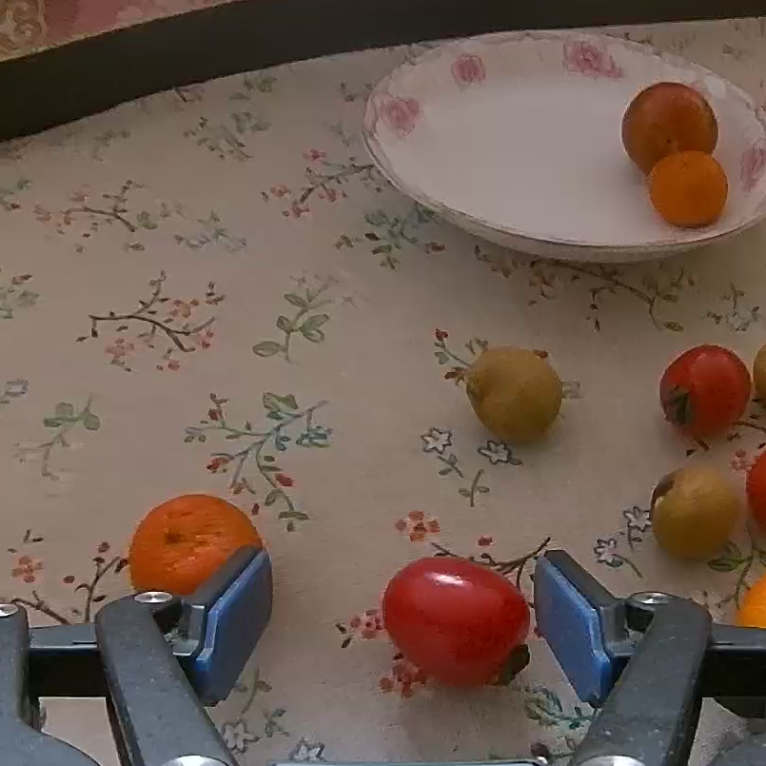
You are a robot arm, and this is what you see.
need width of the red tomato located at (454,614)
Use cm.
3.1 centimeters.

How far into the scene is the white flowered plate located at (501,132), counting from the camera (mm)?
312 millimeters.

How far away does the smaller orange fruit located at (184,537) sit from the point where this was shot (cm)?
16.6 centimeters.

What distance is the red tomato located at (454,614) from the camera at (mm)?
149 millimeters.

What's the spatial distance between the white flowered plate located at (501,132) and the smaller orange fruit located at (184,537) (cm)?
23.6 centimeters.

